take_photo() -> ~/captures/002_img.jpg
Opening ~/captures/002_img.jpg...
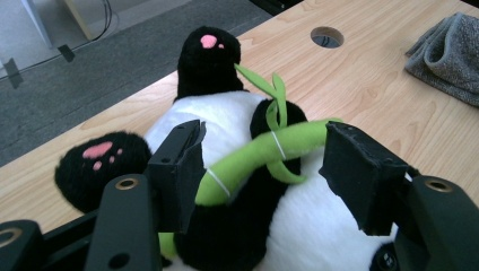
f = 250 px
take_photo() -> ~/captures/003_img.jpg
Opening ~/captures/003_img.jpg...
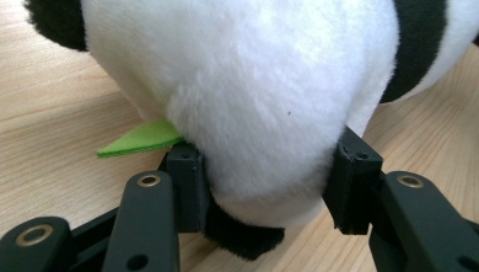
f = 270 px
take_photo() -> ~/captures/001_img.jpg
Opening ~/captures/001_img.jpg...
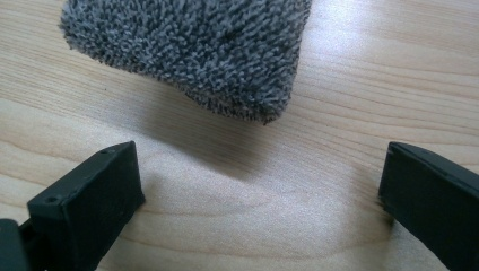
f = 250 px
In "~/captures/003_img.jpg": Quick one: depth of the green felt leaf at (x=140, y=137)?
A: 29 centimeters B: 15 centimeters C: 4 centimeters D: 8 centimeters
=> D
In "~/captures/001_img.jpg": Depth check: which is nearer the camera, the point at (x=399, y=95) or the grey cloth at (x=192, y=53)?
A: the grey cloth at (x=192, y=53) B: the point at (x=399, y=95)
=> A
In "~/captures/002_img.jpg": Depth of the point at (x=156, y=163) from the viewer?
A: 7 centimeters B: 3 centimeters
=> A
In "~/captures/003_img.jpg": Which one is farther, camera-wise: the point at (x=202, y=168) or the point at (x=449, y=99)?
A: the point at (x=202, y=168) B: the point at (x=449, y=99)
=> B
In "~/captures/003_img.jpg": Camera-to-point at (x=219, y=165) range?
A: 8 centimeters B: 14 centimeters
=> A
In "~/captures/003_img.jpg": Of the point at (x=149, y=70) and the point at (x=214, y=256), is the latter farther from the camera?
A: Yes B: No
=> A
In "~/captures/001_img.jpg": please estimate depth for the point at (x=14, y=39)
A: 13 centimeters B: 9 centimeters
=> A
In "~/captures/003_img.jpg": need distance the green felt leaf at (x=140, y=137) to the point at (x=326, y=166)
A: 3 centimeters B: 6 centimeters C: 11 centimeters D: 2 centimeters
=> B
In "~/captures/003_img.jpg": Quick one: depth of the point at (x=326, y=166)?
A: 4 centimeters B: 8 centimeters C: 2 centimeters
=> B
